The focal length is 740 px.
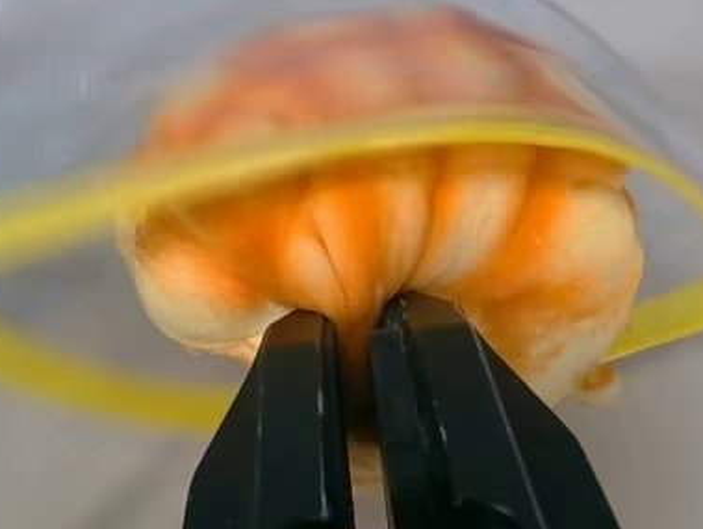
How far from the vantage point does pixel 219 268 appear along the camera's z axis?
0.313 ft

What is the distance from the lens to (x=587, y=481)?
6.5cm

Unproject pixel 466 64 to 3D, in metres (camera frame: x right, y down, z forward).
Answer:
(0.017, -0.029, 0.106)

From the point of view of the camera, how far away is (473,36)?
0.11 metres

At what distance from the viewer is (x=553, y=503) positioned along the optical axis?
0.06 m

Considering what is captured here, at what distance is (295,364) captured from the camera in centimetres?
8.0

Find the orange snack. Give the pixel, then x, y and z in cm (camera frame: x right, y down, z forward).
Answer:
(390, 234), at (0.5, -0.4, 9.1)

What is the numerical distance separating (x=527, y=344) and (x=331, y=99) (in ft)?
0.14

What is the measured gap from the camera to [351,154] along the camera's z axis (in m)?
0.09

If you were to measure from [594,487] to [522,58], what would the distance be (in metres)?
0.07

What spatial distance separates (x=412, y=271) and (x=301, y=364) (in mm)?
23

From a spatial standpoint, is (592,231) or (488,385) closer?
(488,385)

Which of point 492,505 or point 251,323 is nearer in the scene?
point 492,505

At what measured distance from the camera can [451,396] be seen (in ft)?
0.23

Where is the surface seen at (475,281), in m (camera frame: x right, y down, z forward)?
(0.017, 0.002, 0.100)

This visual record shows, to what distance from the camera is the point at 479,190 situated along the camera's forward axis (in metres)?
0.10

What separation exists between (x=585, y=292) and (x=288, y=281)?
41 mm
